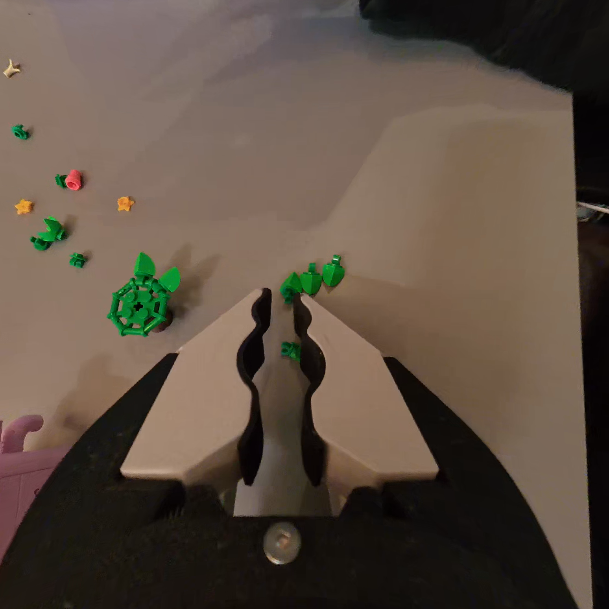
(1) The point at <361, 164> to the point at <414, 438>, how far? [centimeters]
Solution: Roughly 15.7 cm.
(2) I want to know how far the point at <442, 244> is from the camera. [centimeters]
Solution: About 16.6 cm.
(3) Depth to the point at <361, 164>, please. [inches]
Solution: It's 7.3 in away.
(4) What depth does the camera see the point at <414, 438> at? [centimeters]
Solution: Roughly 7.1 cm.
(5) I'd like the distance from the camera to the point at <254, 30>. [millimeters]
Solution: About 224 mm from the camera.
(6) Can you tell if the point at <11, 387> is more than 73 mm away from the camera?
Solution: Yep.
